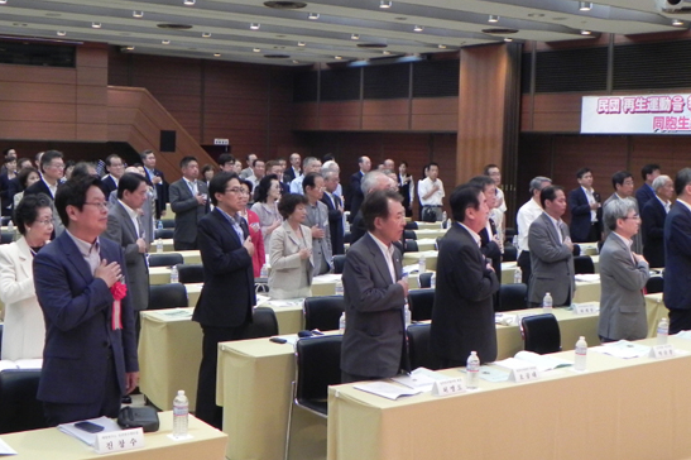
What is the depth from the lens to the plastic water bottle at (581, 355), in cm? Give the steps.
Edge pixels: (582, 336), (579, 371)
True span parallel to the image plane ≈ 17.6 cm
Span in pixels = √((582 - 579)² + (371 - 336)²) = 35 px
Focal length ≈ 830 px
Distance = focal length · true span / span in pixels = 830 · 17.6 / 35 = 417.4 cm
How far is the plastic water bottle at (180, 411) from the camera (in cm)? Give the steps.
Edge pixels: (180, 389), (180, 439)
True span parallel to the image plane ≈ 18.4 cm
Span in pixels = 439 - 389 = 50 px
Distance = focal length · true span / span in pixels = 830 · 18.4 / 50 = 305.4 cm
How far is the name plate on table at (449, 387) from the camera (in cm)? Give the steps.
Edge pixels: (432, 390), (465, 384)
True span parallel to the image plane ≈ 15.0 cm
Span in pixels = √((465 - 432)² + (390 - 384)²) = 34 px
Distance = focal length · true span / span in pixels = 830 · 15.0 / 34 = 366.2 cm
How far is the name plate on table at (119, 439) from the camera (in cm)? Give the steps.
Edge pixels: (94, 445), (144, 438)
True span parallel to the image plane ≈ 17.5 cm
Span in pixels = √((144 - 94)² + (445 - 438)²) = 50 px
Distance = focal length · true span / span in pixels = 830 · 17.5 / 50 = 290.5 cm
